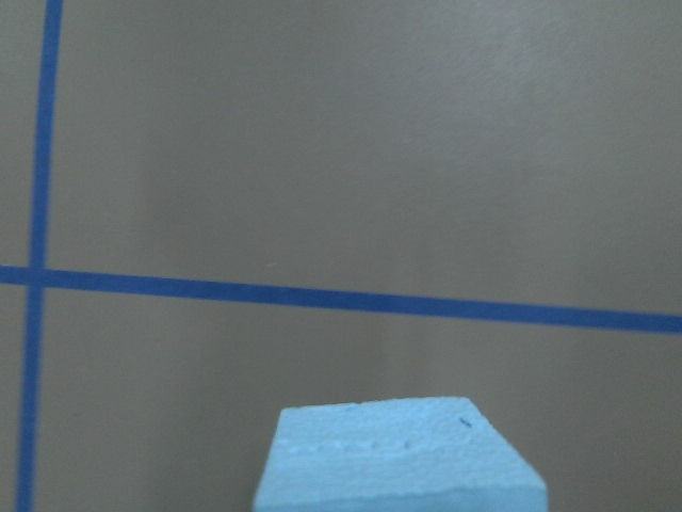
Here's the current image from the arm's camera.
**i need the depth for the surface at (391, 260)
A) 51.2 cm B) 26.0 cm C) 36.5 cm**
B) 26.0 cm

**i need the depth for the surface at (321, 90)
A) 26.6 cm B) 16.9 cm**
A) 26.6 cm

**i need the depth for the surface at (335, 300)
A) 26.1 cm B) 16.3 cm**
A) 26.1 cm

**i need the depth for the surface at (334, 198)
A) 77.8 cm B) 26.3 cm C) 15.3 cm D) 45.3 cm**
B) 26.3 cm

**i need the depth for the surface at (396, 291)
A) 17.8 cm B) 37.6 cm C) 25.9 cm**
C) 25.9 cm

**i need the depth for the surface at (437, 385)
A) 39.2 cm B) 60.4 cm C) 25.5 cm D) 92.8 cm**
C) 25.5 cm

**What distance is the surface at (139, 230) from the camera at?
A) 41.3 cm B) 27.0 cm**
B) 27.0 cm

